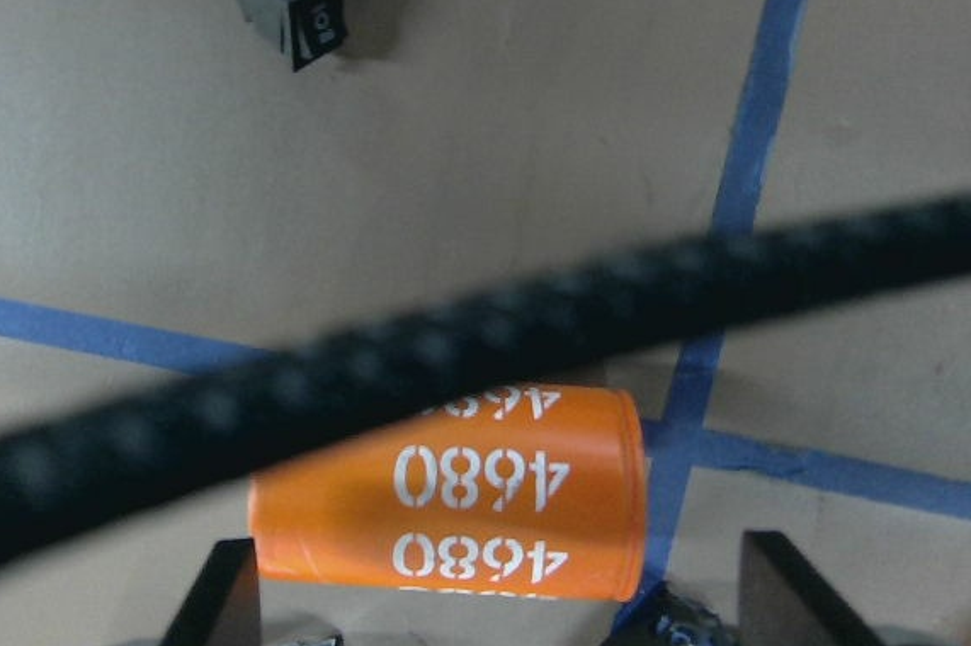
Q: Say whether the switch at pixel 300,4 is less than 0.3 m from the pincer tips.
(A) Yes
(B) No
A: (A)
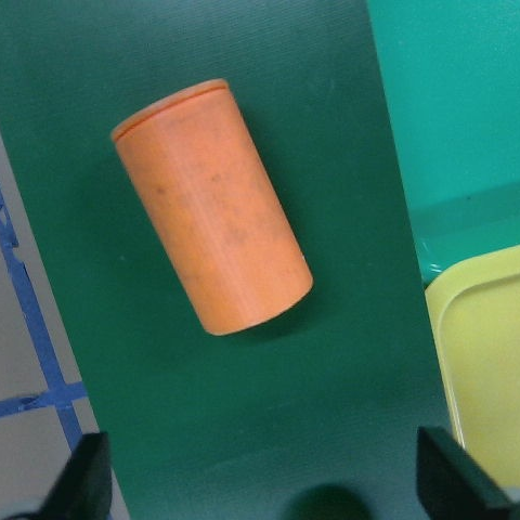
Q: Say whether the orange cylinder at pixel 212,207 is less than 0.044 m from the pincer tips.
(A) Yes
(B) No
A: (B)
